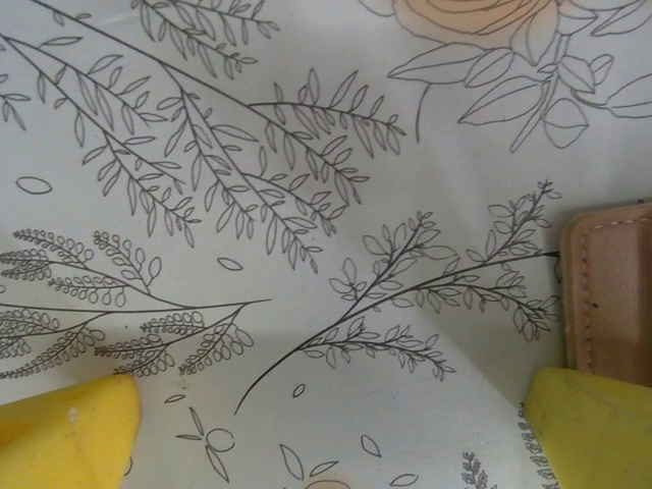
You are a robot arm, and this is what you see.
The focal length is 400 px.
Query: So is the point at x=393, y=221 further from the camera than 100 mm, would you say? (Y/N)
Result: N
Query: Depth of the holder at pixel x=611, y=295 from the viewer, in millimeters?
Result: 87 mm
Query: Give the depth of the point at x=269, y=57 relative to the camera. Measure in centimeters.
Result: 8 cm
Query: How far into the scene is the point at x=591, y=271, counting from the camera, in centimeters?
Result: 9 cm
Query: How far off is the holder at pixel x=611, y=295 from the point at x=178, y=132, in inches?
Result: 4 in
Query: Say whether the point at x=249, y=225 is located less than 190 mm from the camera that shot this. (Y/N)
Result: Y
